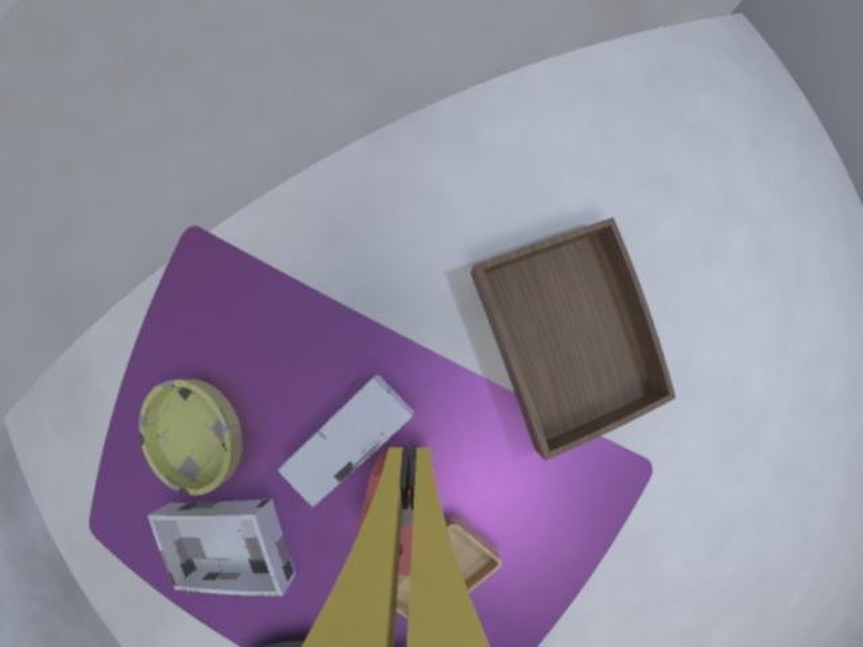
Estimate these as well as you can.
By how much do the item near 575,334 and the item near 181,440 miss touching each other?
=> 205 millimetres.
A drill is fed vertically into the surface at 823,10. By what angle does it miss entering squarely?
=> 90 degrees.
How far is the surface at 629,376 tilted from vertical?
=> 90 degrees.
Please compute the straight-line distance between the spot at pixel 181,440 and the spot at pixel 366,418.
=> 168 millimetres.
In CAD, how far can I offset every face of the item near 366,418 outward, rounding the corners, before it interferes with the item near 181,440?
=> 39 millimetres.
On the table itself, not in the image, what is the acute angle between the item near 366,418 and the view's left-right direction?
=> 44 degrees.
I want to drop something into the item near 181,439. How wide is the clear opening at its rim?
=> 82 millimetres.
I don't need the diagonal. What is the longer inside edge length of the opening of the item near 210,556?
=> 100 millimetres.
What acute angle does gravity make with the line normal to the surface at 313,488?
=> 0 degrees.
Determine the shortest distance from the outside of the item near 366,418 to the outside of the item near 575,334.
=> 72 millimetres.
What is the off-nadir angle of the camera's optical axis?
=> 3 degrees.
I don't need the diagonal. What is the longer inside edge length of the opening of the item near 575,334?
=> 128 millimetres.
